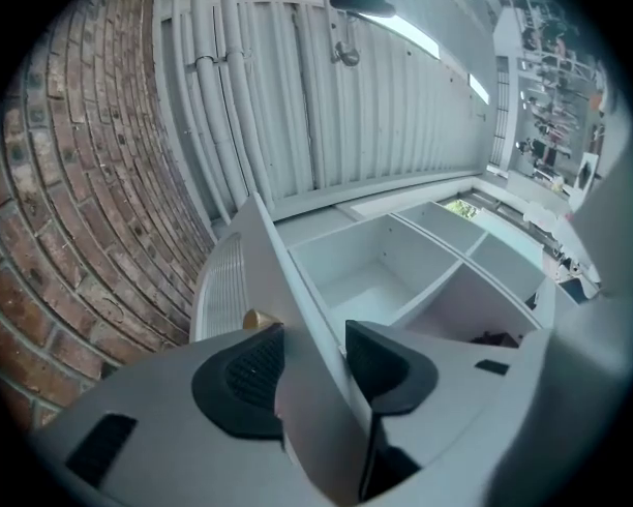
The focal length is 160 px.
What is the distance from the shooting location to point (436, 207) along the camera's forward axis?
606mm

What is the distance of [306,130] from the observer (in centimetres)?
109.2

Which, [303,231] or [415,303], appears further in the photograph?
[303,231]

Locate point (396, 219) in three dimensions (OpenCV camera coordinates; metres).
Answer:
(0.296, -0.123, 0.531)

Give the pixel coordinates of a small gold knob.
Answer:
(258, 320)

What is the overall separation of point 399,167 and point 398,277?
179.1 cm

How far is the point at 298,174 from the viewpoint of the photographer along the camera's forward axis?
4.220 ft

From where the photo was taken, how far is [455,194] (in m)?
2.222

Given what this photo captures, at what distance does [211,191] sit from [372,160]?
158.6 cm

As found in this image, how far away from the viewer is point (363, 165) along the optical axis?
1494 millimetres

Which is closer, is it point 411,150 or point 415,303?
point 415,303

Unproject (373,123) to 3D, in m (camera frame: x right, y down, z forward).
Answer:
(0.585, -1.315, 1.250)

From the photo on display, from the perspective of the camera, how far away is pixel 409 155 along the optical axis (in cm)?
167.7

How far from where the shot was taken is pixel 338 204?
141.9 centimetres

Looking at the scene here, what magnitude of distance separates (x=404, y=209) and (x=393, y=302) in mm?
376

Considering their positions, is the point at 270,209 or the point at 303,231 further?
the point at 303,231

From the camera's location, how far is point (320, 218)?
1.289 m

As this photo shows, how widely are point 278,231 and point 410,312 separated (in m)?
1.067
